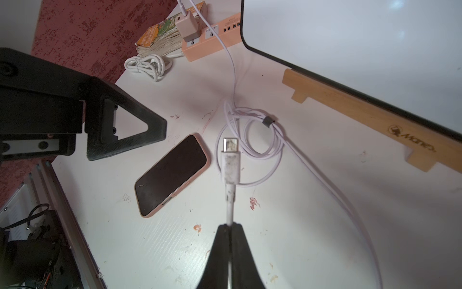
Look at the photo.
Please compute the straight-line distance between the wooden stand seen at (400, 129) and the peach power strip seen at (204, 45). Round it. Say it as you would aloud.
Answer:
fifteen inches
What does the phone seen at (185, 163) measure lengthwise? Round it. Say it as you would aloud.
Answer:
six inches
Which has the larger distance to the camera, the peach power strip seen at (204, 45) or the phone seen at (185, 163)?
Answer:
the peach power strip
